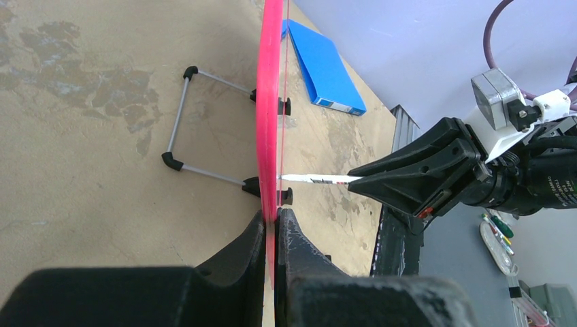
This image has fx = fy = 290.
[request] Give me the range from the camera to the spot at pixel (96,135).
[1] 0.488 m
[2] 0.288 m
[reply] 2
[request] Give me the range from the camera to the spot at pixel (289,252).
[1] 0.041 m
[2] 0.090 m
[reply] 2
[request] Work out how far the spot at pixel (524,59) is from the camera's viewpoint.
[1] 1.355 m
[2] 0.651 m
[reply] 2
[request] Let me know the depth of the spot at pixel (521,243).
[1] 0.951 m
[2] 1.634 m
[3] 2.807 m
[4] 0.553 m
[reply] 1
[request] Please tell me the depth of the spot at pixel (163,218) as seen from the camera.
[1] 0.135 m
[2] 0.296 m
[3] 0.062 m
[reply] 2
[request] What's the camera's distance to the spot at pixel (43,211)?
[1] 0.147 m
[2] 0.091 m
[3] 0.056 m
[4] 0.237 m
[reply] 4
